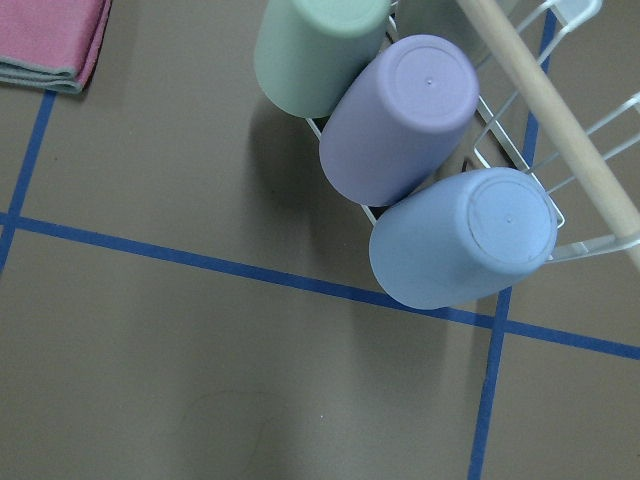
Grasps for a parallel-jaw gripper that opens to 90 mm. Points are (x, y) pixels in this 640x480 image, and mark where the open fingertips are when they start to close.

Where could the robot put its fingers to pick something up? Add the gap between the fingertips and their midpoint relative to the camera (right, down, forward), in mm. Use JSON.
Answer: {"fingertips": [[433, 164], [487, 315]], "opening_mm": 84, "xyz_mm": [74, 0, 244]}

